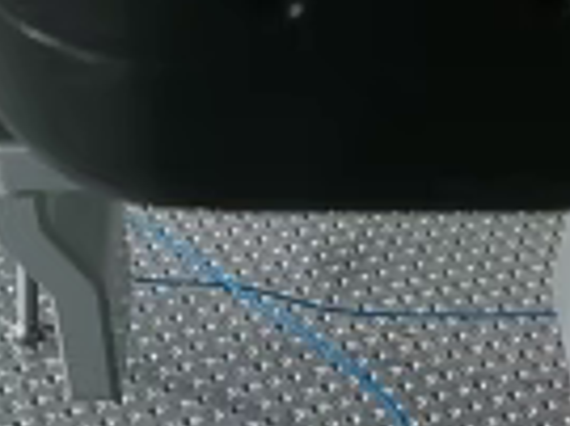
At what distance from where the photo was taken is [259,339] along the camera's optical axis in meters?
0.74

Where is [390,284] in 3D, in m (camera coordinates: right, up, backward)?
(0.066, -0.045, -0.802)

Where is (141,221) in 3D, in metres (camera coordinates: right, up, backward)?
(-0.093, -0.005, -0.826)

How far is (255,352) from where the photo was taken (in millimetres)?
732

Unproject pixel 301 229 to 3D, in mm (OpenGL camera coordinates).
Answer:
(11, -11, -841)

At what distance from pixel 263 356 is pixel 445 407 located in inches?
4.20

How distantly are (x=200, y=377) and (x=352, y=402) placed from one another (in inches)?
3.37

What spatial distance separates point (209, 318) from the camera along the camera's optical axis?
753 millimetres

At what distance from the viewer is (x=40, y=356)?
27.79 inches

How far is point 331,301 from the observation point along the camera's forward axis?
78.1 centimetres

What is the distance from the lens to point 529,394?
2.394ft

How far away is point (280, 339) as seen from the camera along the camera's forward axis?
744mm

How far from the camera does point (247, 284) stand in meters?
0.78

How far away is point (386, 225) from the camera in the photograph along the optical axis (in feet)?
2.81
